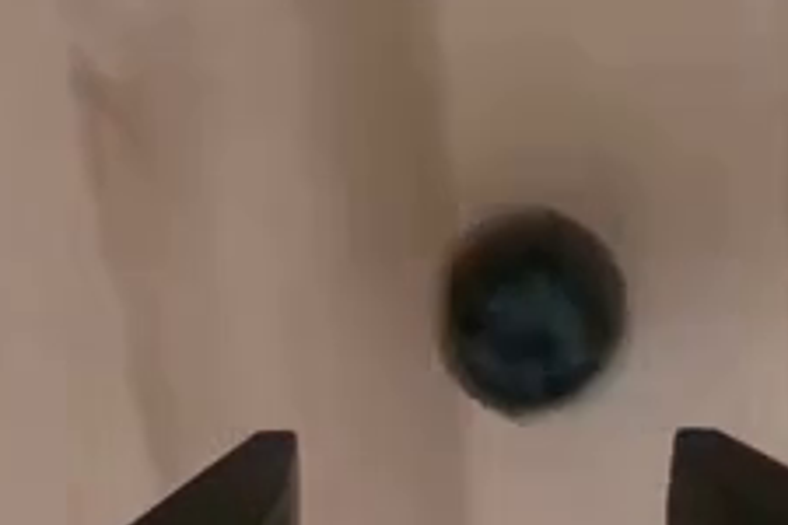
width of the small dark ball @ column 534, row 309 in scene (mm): 21
